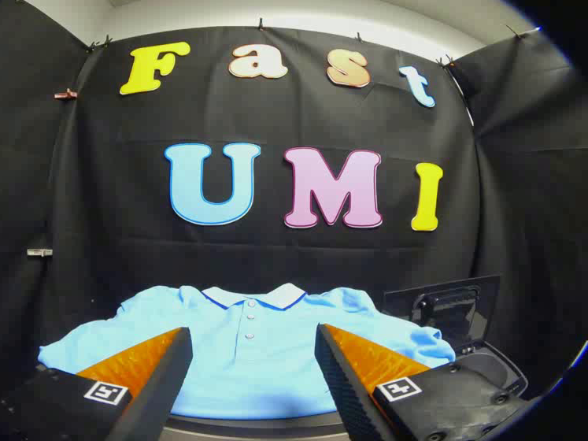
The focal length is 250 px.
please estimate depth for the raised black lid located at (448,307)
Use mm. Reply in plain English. Looks like 443 mm.
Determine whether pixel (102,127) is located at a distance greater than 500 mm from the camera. yep
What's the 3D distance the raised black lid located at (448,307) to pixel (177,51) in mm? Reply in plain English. I'd say 1338 mm.
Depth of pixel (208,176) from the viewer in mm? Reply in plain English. About 811 mm from the camera.
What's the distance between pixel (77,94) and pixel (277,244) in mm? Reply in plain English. 1101 mm or so.
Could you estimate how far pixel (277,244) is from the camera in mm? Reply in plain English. Estimated at 865 mm.
